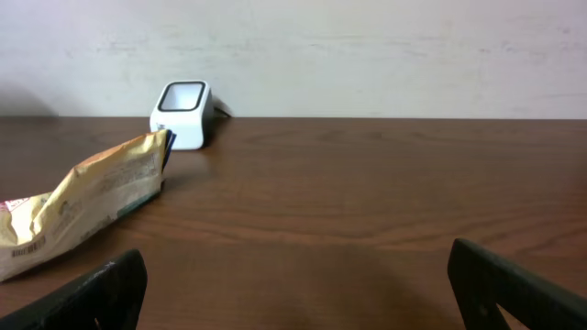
Does the barcode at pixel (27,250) appear somewhere other than left of the photo's centre? Answer: No
To move the barcode to the centre of the picture, should it be slid left or right? Answer: Right
If this photo were mirrored horizontally, on which side of the gripper would the packet at pixel (49,220) appear, right or left? Answer: Right
